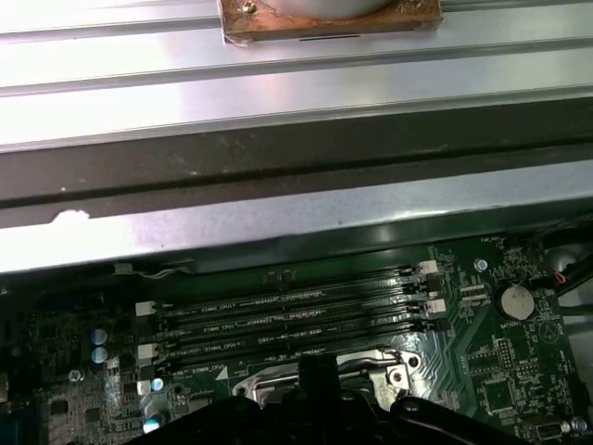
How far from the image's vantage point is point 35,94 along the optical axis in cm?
23.8

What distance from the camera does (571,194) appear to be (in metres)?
0.065

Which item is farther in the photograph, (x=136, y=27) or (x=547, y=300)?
(x=136, y=27)

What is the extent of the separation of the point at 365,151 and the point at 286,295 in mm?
153

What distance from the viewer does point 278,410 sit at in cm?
10.5

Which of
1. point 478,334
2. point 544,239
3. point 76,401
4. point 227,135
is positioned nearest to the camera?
point 227,135

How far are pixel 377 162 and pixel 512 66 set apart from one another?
282 millimetres

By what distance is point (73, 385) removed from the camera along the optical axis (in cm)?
18.8

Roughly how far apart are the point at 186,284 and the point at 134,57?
163 mm

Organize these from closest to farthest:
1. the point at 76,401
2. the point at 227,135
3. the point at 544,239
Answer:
1. the point at 227,135
2. the point at 76,401
3. the point at 544,239

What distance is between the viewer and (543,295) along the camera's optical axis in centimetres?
21.9

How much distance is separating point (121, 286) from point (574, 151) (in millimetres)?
199

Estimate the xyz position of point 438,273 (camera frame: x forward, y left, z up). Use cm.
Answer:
(21.6, -8.4, -2.7)

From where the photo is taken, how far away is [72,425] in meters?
0.184

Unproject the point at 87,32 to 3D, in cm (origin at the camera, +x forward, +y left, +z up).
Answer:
(25.1, 14.4, 13.5)

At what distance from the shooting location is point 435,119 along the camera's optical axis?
0.064 meters

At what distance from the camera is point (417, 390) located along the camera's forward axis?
201 millimetres

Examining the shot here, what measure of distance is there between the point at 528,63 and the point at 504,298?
0.612 feet

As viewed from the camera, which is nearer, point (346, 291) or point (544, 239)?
point (346, 291)

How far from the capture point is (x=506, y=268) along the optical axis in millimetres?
220

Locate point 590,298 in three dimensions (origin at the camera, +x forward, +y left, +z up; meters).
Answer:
(0.239, -0.194, -0.046)

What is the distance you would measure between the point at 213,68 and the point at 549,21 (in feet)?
0.862

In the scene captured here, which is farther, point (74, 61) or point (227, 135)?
point (74, 61)
